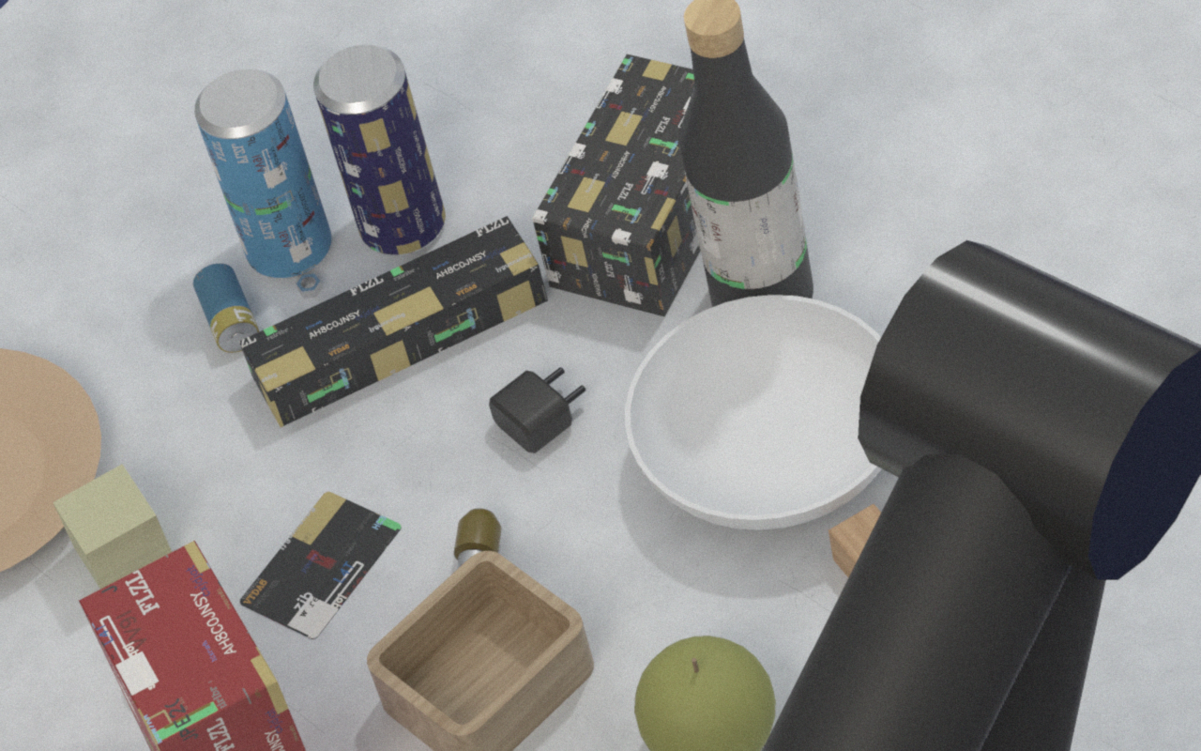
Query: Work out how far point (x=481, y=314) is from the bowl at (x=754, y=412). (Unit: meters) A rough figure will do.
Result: 0.2
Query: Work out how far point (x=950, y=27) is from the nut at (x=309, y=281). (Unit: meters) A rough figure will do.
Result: 0.4
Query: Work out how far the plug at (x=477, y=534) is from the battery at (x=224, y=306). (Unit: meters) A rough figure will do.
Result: 0.2
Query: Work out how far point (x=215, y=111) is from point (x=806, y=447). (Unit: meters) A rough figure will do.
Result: 0.4
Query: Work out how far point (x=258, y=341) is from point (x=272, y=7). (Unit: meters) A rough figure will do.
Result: 0.3
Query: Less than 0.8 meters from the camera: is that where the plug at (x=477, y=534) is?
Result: Nope
